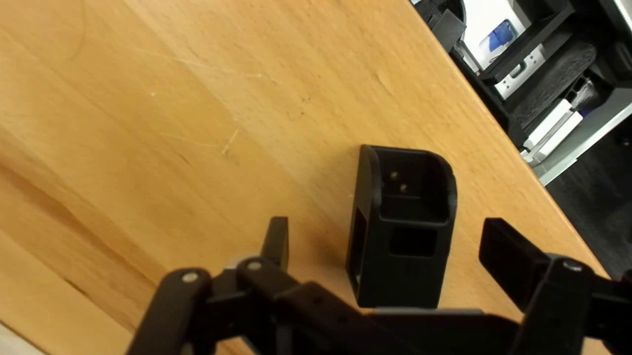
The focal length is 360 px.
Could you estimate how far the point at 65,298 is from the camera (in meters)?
0.225

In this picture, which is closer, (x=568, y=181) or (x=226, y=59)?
(x=226, y=59)

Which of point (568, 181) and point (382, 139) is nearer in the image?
point (382, 139)

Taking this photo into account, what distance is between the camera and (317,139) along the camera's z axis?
0.699 feet

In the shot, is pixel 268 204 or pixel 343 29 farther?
pixel 268 204

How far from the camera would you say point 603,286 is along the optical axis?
113mm

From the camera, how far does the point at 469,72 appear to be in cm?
41.4

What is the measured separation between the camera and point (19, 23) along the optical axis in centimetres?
18.7

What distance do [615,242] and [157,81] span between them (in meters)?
1.707

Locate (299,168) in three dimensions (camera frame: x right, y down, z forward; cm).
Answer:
(-1.1, -0.6, 21.6)

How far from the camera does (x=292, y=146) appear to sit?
0.213 m

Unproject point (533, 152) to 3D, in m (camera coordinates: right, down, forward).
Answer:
(0.265, -0.033, 0.445)

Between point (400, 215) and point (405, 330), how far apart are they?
0.101 meters

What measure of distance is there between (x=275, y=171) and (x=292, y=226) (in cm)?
3.6

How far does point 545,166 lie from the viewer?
0.440 meters

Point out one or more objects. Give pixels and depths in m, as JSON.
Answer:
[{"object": "black housing", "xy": [403, 269], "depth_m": 0.187}, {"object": "bench", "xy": [316, 246], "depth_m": 0.229}]

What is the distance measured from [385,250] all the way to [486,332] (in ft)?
0.313

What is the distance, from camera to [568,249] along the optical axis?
0.245m
